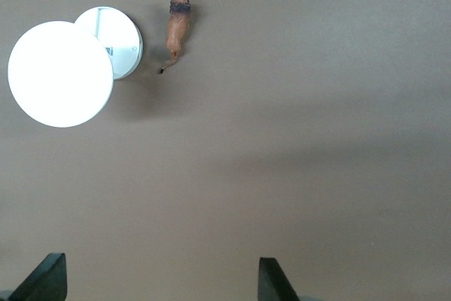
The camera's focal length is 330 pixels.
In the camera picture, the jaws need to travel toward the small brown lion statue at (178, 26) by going up.
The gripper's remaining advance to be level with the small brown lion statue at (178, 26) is 36.6cm.
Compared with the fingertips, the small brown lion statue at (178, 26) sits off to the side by 0.2cm right.
